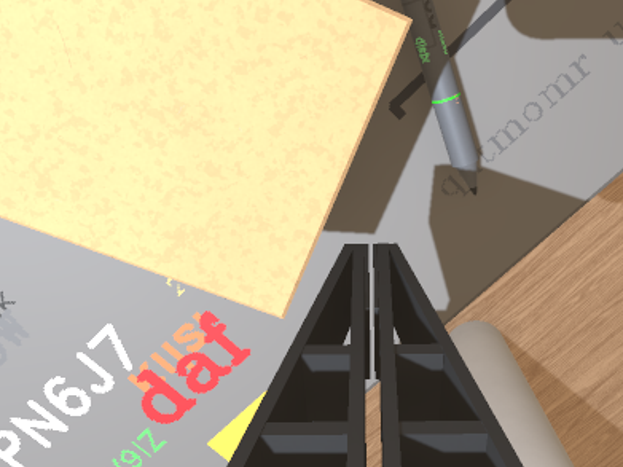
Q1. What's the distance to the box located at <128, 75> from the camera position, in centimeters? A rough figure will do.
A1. 11

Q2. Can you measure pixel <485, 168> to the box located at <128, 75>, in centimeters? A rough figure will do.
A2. 10

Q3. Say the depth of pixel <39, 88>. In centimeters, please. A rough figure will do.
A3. 11

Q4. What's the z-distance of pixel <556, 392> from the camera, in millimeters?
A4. 976

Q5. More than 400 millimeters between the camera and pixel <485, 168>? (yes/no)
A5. no

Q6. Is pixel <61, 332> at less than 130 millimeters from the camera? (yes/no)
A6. no

